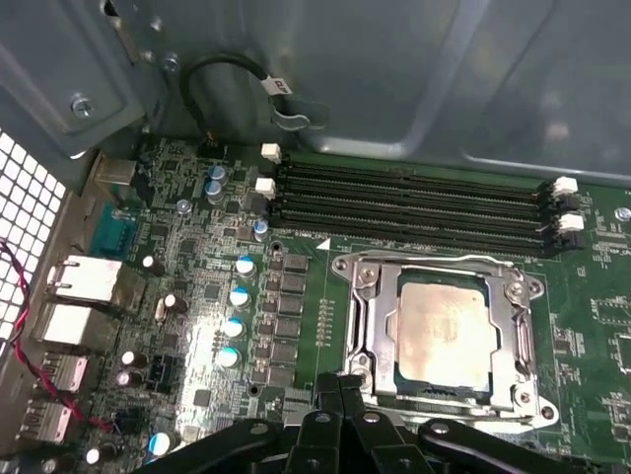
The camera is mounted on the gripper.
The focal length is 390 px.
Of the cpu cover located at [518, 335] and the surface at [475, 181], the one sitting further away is the surface at [475, 181].
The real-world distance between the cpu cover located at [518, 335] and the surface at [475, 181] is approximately 8 cm.
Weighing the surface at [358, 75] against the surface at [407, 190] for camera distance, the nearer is the surface at [358, 75].
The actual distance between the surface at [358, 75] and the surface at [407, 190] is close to 6 cm.
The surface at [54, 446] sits 15 cm from the camera.
